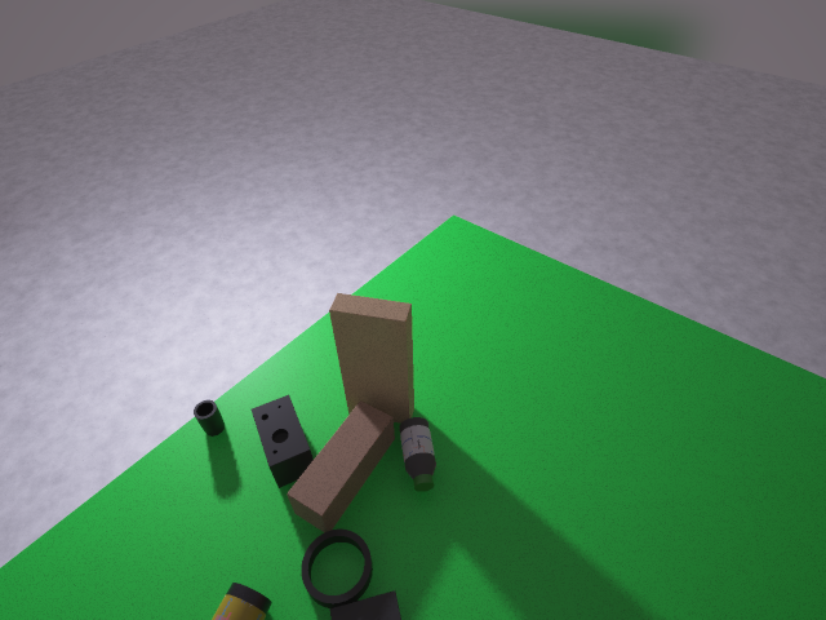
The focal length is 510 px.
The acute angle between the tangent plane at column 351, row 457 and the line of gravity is 89°.
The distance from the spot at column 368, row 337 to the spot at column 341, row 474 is 202 millimeters.
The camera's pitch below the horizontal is 45°.
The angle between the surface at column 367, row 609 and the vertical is 90°.
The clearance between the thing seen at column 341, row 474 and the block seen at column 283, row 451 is 14 millimeters.
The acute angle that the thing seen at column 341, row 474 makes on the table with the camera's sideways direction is 59°.
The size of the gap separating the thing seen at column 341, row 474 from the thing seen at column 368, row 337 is 12 millimeters.
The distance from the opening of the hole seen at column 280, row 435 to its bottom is 12 millimeters.
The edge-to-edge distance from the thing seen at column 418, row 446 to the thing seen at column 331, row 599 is 103 millimeters.
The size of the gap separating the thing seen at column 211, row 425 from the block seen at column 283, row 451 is 62 millimeters.
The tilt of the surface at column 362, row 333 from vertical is 0°.
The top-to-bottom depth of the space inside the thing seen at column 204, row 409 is 54 millimeters.
